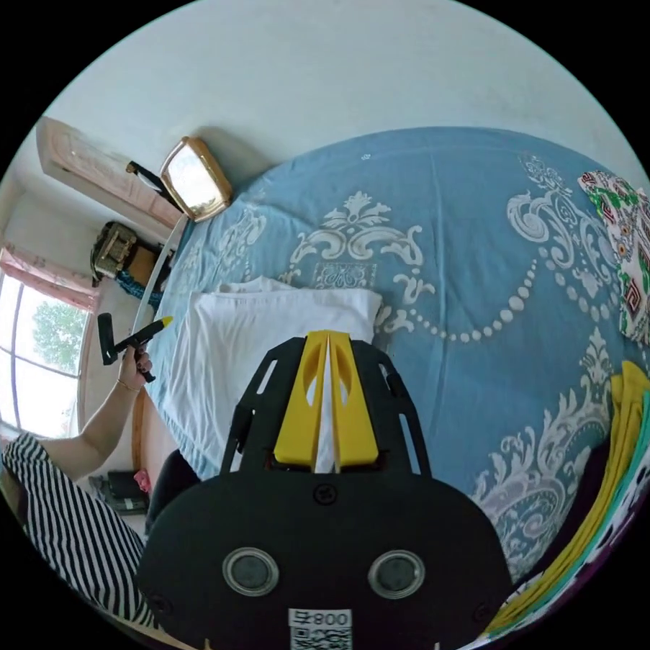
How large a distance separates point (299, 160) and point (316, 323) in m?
0.698

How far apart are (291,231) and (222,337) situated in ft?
1.151

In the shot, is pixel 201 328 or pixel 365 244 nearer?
pixel 365 244

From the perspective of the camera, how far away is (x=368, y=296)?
334 millimetres

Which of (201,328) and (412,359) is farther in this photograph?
(201,328)

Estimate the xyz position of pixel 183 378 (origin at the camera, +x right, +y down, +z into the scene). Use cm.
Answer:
(-49.6, 18.2, 59.0)

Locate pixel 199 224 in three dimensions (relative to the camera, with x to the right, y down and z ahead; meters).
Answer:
(-0.778, -0.634, 1.028)

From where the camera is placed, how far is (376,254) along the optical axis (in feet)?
1.192

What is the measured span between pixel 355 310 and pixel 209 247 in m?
0.809

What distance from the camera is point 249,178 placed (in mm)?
815

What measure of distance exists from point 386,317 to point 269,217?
0.519 m

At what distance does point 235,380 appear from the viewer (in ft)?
1.475

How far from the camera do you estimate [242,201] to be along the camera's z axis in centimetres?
76.5

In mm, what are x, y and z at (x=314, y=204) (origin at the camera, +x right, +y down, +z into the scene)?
(-30, -333, 502)

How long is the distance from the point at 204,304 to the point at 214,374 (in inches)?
10.73

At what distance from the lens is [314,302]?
0.386 metres

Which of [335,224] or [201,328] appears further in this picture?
[201,328]

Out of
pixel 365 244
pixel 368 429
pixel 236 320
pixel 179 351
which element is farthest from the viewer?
pixel 179 351

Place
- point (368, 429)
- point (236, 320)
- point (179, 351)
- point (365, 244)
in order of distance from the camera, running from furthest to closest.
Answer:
point (179, 351)
point (236, 320)
point (365, 244)
point (368, 429)

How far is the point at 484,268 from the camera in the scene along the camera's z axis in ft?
0.835

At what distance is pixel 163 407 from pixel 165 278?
7.627 ft

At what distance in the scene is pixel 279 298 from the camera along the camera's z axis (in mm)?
438

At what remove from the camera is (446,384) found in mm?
240
